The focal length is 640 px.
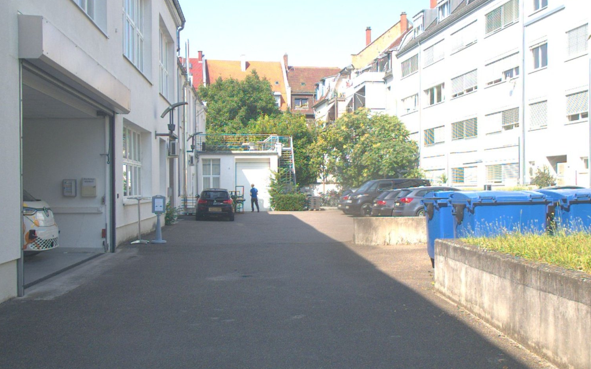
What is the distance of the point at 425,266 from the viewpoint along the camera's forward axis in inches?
473

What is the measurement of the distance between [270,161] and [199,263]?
3213 cm

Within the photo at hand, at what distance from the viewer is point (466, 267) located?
25.9 ft

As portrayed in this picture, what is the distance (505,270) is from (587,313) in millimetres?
1661

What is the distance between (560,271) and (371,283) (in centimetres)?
470

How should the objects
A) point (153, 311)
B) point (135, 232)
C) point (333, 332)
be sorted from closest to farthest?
point (333, 332), point (153, 311), point (135, 232)

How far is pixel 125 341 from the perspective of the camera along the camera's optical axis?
6617mm

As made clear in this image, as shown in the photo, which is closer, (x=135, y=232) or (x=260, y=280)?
(x=260, y=280)

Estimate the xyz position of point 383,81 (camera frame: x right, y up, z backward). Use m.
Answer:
(8.22, 9.22, -59.92)

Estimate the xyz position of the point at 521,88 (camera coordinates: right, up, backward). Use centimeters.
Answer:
(1295, 526, -3682)

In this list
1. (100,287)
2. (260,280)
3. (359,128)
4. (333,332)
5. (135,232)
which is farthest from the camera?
(359,128)

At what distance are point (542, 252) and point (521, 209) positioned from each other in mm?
2561

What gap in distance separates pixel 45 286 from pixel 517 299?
7554mm

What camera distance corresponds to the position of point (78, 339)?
6648 millimetres

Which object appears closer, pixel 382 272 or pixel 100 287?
pixel 100 287

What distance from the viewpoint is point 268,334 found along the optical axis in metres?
6.84

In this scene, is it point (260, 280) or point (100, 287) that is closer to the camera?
point (100, 287)

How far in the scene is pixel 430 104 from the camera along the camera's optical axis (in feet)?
166

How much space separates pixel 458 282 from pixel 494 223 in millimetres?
1331

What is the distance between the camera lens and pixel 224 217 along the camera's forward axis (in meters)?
29.1

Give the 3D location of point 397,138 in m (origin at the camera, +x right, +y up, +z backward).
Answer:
(8.14, 3.46, -51.07)

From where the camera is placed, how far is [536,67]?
35.6 m

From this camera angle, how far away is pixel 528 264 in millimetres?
6206
